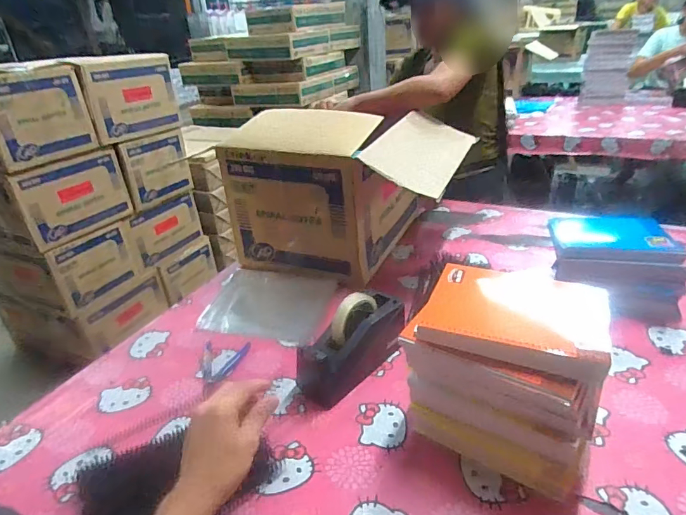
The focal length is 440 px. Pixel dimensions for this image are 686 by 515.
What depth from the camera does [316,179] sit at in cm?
90.8

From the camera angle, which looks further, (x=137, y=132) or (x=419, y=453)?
(x=137, y=132)

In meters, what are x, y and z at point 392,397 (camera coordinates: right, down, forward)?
(0.078, 0.222, 0.699)

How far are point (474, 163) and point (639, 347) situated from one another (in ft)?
2.433

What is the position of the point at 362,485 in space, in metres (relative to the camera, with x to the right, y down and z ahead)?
(0.026, 0.295, 0.570)

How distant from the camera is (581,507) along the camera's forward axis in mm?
523

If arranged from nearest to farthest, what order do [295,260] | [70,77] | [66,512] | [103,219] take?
1. [66,512]
2. [295,260]
3. [70,77]
4. [103,219]

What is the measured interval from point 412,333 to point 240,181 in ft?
1.894

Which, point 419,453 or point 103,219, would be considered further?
point 103,219

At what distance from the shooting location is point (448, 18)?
1.266 m

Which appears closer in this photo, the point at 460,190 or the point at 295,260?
the point at 295,260

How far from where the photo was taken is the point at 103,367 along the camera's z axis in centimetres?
81.5

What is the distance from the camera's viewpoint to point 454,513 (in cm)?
53.1

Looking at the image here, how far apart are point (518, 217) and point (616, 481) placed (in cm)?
79.5

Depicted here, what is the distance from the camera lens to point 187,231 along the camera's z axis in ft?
7.699

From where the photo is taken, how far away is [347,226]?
92.4cm

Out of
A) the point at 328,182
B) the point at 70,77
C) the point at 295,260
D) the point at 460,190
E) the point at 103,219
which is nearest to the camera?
the point at 328,182

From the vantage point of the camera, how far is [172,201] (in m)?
2.211

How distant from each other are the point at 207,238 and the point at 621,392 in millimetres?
2172

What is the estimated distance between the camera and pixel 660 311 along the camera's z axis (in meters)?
0.805

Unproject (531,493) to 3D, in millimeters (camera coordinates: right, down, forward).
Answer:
(235, 293, 548)

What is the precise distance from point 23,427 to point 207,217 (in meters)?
1.818

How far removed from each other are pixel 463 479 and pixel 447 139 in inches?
30.10
